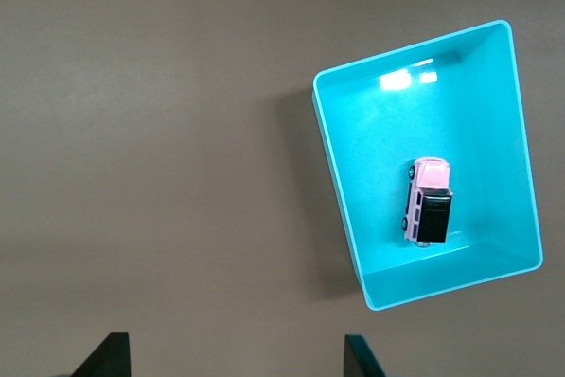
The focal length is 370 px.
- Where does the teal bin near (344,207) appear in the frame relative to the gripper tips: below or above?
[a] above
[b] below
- a
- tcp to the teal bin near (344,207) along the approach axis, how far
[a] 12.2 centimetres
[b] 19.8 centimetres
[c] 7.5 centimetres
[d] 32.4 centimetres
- d
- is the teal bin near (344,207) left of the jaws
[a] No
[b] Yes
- a
